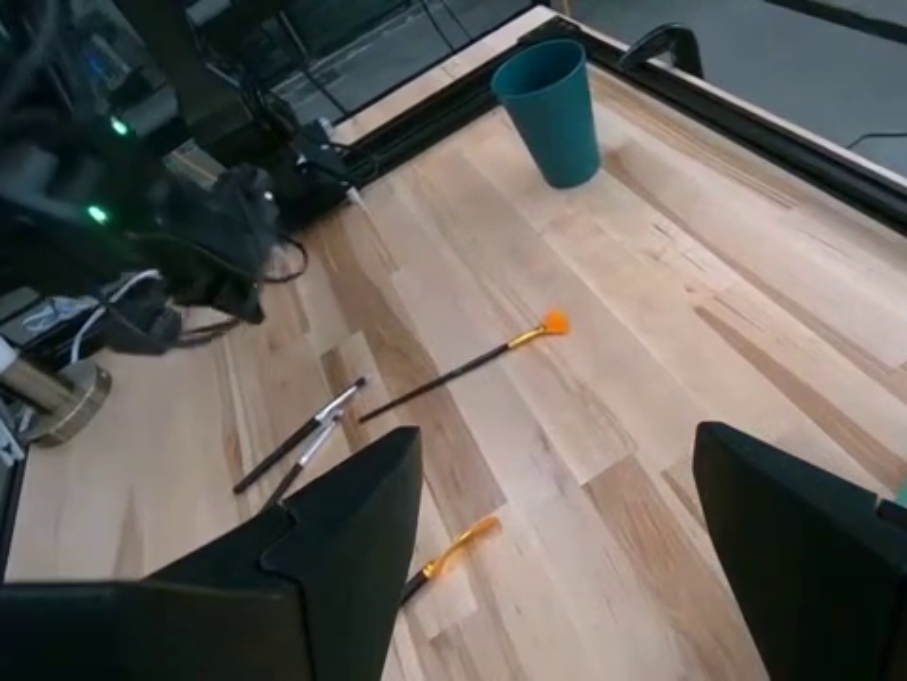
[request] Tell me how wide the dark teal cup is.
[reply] 6 cm
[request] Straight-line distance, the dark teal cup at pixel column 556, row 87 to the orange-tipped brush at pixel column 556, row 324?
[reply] 19 cm
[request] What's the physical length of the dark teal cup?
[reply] 12 cm
